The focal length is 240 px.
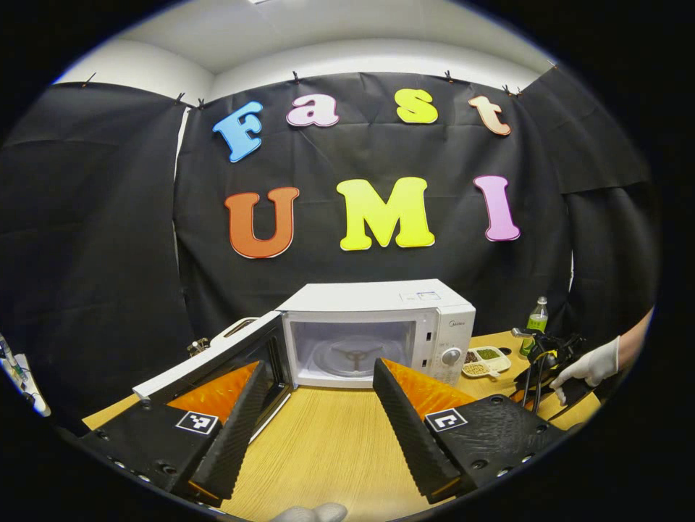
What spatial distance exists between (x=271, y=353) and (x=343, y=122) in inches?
36.65

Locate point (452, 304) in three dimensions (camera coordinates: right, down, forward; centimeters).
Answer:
(20.2, 9.3, 40.3)

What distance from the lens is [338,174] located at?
2.633 ft

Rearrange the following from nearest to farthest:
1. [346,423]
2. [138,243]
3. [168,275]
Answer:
[346,423], [138,243], [168,275]

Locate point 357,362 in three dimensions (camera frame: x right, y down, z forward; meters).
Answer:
(0.030, 0.294, 0.539)

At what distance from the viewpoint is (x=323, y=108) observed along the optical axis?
2.521 ft

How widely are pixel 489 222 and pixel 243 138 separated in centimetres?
104.8

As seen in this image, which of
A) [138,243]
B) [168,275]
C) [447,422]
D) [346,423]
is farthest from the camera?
[168,275]

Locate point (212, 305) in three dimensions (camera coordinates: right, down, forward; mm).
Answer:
(-558, 211, 829)

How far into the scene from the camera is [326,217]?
81.0cm

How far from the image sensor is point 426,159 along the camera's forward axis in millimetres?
780

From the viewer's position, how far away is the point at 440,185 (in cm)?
78.0

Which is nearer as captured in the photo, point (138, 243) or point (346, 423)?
point (346, 423)

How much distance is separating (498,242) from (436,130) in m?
0.55

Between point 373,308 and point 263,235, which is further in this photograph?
point 263,235

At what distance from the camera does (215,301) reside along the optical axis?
82.6cm

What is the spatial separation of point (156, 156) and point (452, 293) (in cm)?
119.8

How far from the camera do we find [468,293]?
0.77 m

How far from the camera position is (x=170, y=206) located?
2.403 feet

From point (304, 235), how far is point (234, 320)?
48.1 cm

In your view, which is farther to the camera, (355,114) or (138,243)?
(355,114)

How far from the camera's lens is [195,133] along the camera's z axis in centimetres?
75.8

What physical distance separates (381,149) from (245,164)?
0.54 metres
